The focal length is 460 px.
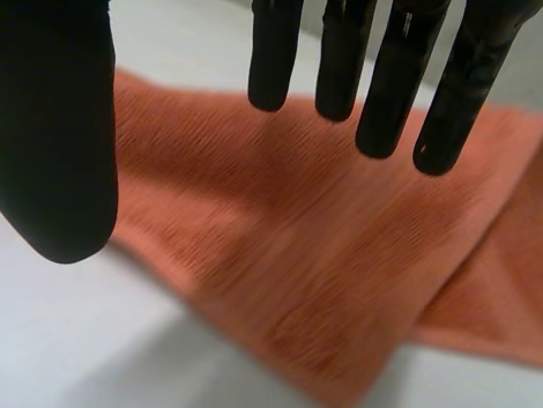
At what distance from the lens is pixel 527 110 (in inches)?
24.37

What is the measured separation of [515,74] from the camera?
24.12 inches

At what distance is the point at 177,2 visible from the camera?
664mm

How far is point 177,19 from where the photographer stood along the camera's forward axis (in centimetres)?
58.3

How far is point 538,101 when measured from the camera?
61.0cm

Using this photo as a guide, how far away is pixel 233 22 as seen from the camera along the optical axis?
65.9cm
